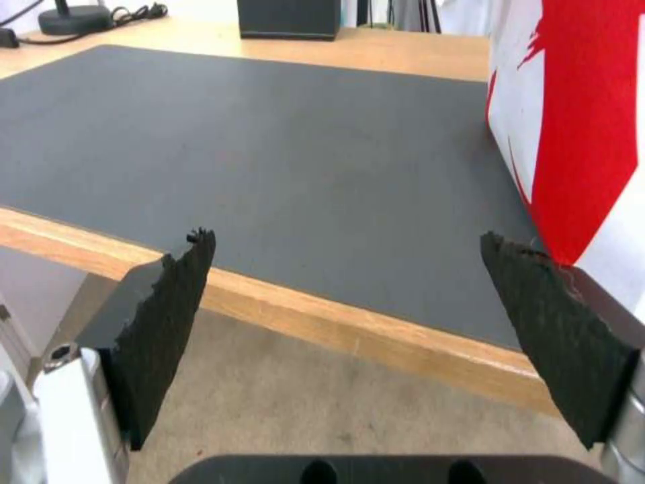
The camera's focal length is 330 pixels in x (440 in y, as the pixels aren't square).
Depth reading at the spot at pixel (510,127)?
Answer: The depth is 282 millimeters.
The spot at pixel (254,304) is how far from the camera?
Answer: Depth: 239 millimeters.
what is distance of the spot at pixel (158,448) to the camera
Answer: That's 956 millimeters.
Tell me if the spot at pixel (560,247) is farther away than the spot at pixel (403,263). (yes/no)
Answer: no
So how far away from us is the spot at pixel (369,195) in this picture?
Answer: It's about 309 millimeters away.
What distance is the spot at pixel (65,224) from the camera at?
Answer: 289 millimeters from the camera.
